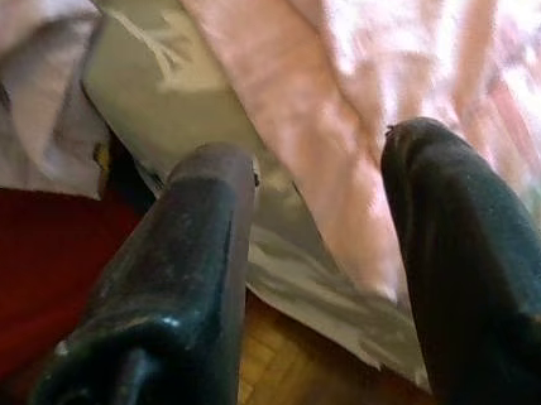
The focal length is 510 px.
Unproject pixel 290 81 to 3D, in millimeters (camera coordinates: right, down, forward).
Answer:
(10, -63, 264)

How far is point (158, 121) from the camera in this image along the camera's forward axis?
31.7cm

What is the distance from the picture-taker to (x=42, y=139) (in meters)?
0.35

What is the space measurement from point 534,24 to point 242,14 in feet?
0.50

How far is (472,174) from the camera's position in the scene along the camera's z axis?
0.07 metres

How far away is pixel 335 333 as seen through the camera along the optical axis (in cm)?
42.7

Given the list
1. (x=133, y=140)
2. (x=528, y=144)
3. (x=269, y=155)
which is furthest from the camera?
(x=133, y=140)

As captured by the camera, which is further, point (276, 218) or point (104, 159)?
point (104, 159)

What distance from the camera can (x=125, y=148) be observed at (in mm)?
403

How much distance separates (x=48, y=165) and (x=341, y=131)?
22.2 centimetres

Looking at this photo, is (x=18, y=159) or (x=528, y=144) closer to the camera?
(x=528, y=144)

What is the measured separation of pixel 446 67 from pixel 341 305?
194 millimetres

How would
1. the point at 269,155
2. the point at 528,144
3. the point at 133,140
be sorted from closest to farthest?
1. the point at 528,144
2. the point at 269,155
3. the point at 133,140

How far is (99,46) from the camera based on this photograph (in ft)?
1.04

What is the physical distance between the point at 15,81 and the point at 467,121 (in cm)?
27.3

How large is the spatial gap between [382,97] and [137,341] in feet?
0.67

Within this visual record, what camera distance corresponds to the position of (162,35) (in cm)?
30.1

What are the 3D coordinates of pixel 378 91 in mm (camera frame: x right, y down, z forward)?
(53, -54, 243)

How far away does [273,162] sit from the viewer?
11.19 inches

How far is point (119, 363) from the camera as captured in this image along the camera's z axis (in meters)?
0.06

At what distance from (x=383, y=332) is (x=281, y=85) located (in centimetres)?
20.6

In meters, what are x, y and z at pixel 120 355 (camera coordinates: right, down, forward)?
(-0.019, 0.019, 0.065)

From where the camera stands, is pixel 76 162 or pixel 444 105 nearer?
pixel 444 105
